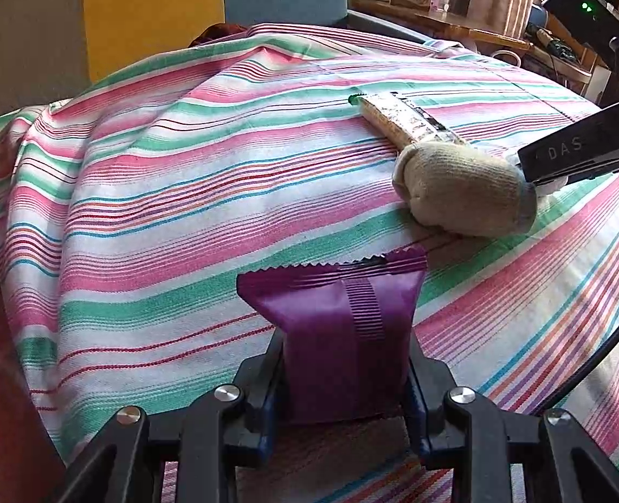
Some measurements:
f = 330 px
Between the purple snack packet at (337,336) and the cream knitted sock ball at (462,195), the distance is 10.6 cm.
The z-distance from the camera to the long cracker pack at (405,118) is 23.6 cm.
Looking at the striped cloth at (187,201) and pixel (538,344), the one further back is the striped cloth at (187,201).
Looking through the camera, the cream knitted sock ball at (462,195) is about 14.9 cm away.
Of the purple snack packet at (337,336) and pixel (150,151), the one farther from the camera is pixel (150,151).
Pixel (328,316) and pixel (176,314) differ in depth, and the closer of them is pixel (328,316).
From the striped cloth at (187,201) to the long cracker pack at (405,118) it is 17.0 cm.
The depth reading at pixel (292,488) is 8.7 cm.
